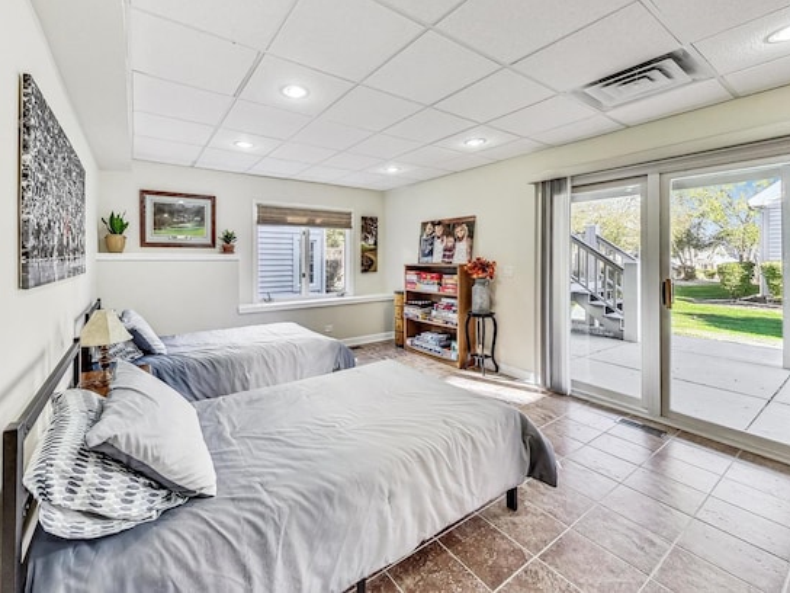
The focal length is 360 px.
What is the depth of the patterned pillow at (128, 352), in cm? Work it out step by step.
Endpoints: (110, 359), (142, 351)
Real size ≈ 25.0 cm
Size in the image = √((142 − 110)² + (359 − 351)²) = 33 px
Depth = focal length × real size ÷ size in the image = 360 × 25.0 ÷ 33 = 272.7 cm
